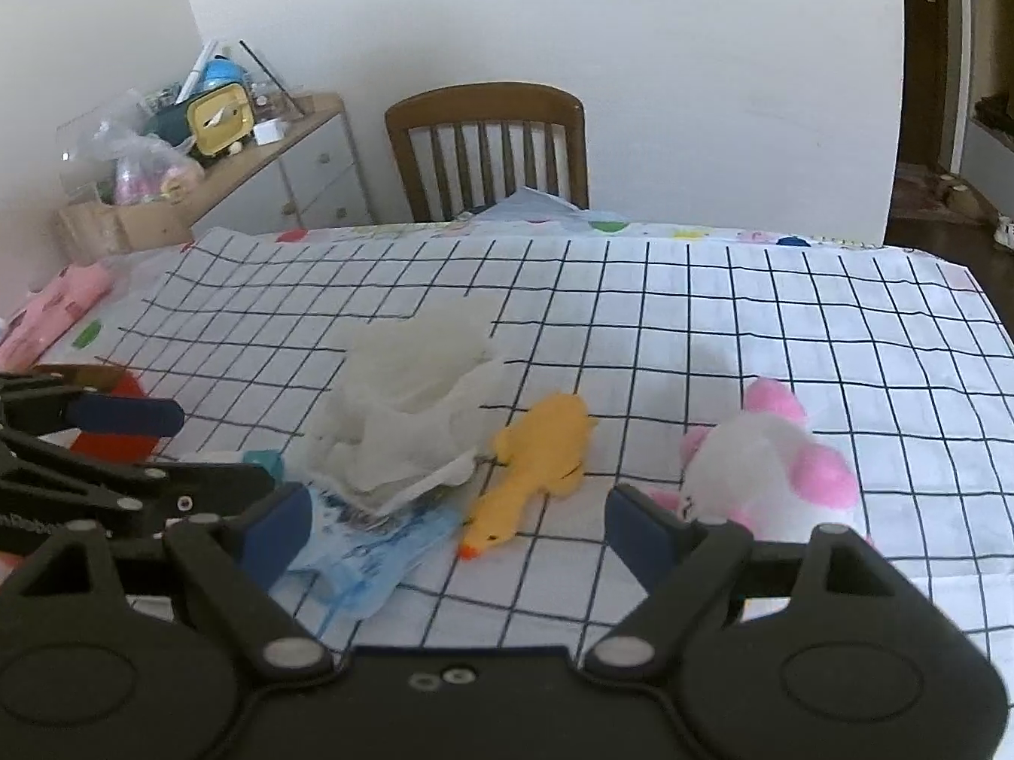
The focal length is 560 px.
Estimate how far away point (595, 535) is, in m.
0.287
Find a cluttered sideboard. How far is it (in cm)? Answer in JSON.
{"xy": [232, 149], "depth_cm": 103.2}
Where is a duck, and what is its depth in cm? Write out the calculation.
Location: (534, 458)
Edges: (467, 514), (593, 419)
Span in the image = √((593 − 467)² + (514 − 419)²) = 158 px
True span ≈ 9.0 cm
Distance from the camera = focal length × true span / span in the image = 560 × 9.0 / 158 = 31.9 cm
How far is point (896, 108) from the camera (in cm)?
83.9
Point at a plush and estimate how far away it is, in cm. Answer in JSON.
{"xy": [768, 466], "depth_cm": 20.2}
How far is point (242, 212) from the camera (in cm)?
89.7
